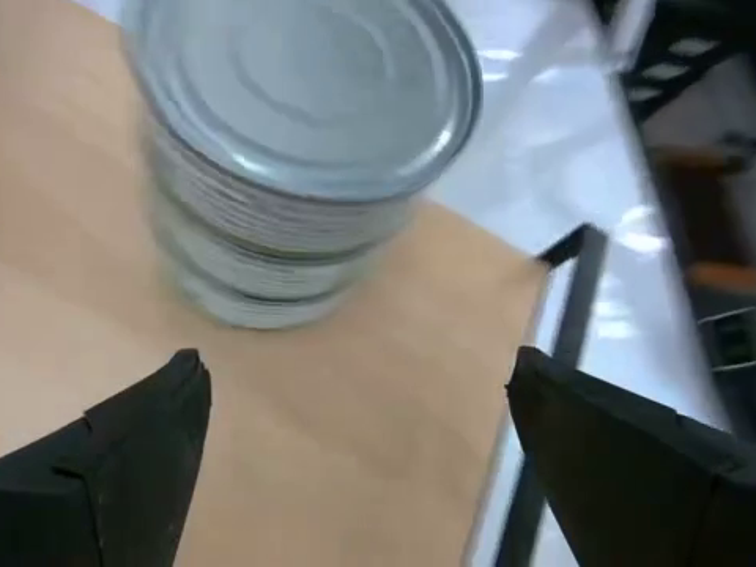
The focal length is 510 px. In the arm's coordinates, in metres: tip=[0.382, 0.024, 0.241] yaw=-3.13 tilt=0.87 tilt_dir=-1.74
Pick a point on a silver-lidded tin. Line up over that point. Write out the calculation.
Silver-lidded tin: at (312, 93)
Going straight down, the gripper lands at: (300, 446)
Error right in the image ≈ -0.015 m, after correcting for the viewing angle (in raw pixels, the point is right of the landing spot)
Error up in the image ≈ 0.056 m
Image right, in the arm's axes = (cos(yaw), sin(yaw)) = (cos(-3.13), sin(-3.13)) = (-1.000, -0.012)
Image up, in the arm's axes = (-sin(yaw), cos(yaw)) = (0.012, -1.000)
Move = error right × image right + error up × image up = -0.015 × (-1.000, -0.012) + 0.056 × (0.012, -1.000) = (0.016, -0.056) m
Target = tip + move = (0.382, 0.024) + (0.016, -0.056) = (0.398, -0.032) m
Length of the move = √(0.016² + (-0.056)²) = 0.058 m
Lined up already (within 0.02 m)? 0.058 ≥ 0.02, so no
